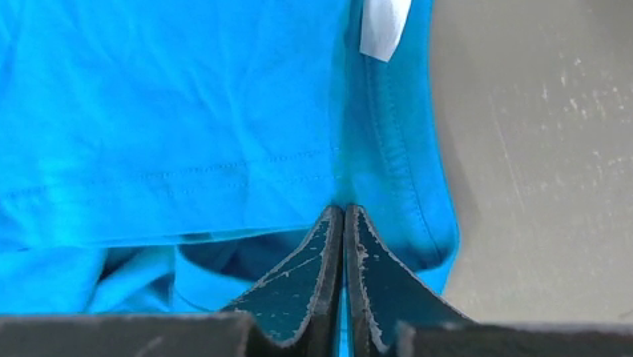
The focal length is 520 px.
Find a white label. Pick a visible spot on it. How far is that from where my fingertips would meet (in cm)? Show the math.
Where the fingertips would meet: pixel (344, 216), depth ≈ 14.9 cm
White label: pixel (386, 20), depth ≈ 18.6 cm
Forward = object depth - fingertip depth = 18.6 - 14.9 = 3.7 cm
Right of the fingertips ≈ 1.4 cm
Down from the fingertips ≈ -6.5 cm
Total distance = √(forward² + right² + down²) = √(3.7² + 1.4² + (-6.5)²) = 7.6 cm
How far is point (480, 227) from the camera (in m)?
0.199
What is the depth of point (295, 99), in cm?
18.9
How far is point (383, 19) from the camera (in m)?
0.186
